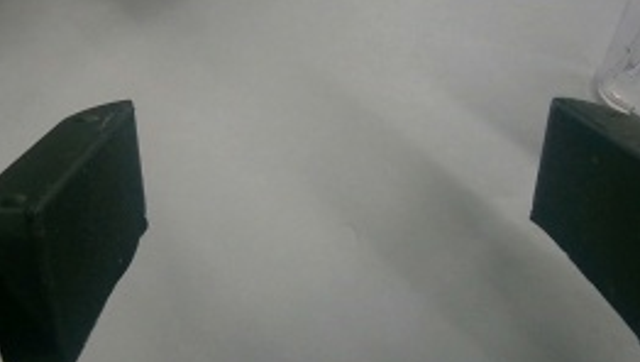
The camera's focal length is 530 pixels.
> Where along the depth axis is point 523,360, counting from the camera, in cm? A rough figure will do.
Roughly 12 centimetres.
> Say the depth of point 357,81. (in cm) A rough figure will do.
Roughly 16 centimetres.
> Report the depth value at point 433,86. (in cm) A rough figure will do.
Roughly 15 centimetres.
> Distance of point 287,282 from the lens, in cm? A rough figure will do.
Roughly 14 centimetres.
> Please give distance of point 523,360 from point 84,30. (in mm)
Roughly 179 millimetres.
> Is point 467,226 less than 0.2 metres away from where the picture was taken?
Yes.
